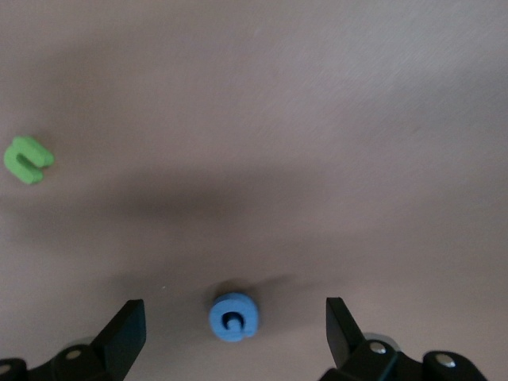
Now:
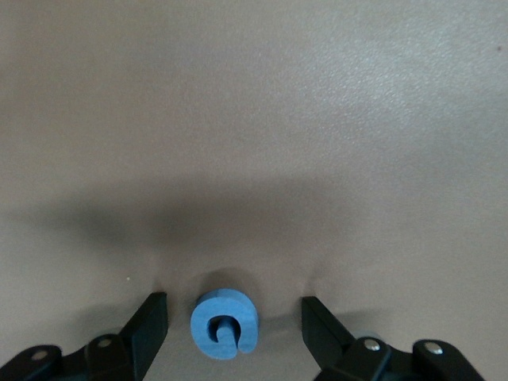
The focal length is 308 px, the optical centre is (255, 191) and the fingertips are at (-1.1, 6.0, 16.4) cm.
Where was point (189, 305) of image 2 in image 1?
[207, 304]
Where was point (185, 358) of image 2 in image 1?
[206, 341]
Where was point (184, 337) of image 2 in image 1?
[204, 326]
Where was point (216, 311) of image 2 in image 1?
[227, 309]
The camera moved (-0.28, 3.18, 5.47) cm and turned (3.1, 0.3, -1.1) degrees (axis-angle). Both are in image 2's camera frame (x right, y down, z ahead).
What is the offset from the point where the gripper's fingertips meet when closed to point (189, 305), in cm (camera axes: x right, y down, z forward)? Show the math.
In image 1: (207, 304)
Lens distortion: small
Corrected for the turn = (207, 304) rotated by (-3.1, -0.3, 1.1) degrees = (202, 322)
Disparity in y = 322 − 305 = 17 px
Pixels from centre = 322 − 191 = 131 px
Depth = (focal length × move down − pixels from centre × move ahead) ÷ disparity = (308 × 3.18 − 131 × 5.47) ÷ 17 = (979.44 − 716.57) ÷ 17 = 262.87 ÷ 17 = 15.5 cm
Right of the camera = (x − centre x) × depth ÷ focal length = (189 − 255) × 15.5 ÷ 308 = -3.3 cm
Down from the camera = (y − centre y) × depth ÷ focal length = (305 − 191) × 15.5 ÷ 308 = 5.7 cm
From the fingertips = (right, down, depth) − fingertips = (-3.3, 5.7, 15.5) − (-1.1, 6.0, 16.4) = (-2.2, -0.3, -0.9) cm
If I closed now, would that point be between the fingertips? maybe
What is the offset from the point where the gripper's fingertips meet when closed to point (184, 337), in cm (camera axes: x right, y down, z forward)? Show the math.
In image 1: (204, 326)
Lens distortion: small
Corrected for the turn = (204, 326) rotated by (-3.1, -0.3, 1.1) degrees = (198, 345)
Disparity in x = 198 − 184 = 14 px
Pixels from centre = 198 − 255 = -57 px
Depth = (focal length × move right − pixels from centre × move ahead) ÷ disparity = (308 × (-0.28) − (-57) × 5.47) ÷ 14 = (-86.24 − (-311.79)) ÷ 14 = 225.55 ÷ 14 = 16.1 cm
Right of the camera = (x − centre x) × depth ÷ focal length = (184 − 255) × 16.1 ÷ 308 = -3.7 cm
Down from the camera = (y − centre y) × depth ÷ focal length = (337 − 191) × 16.1 ÷ 308 = 7.6 cm
From the fingertips = (right, down, depth) − fingertips = (-3.7, 7.6, 16.1) − (-1.1, 6.0, 16.4) = (-2.6, 1.6, -0.3) cm
If I closed now, would that point be between the fingertips? maybe
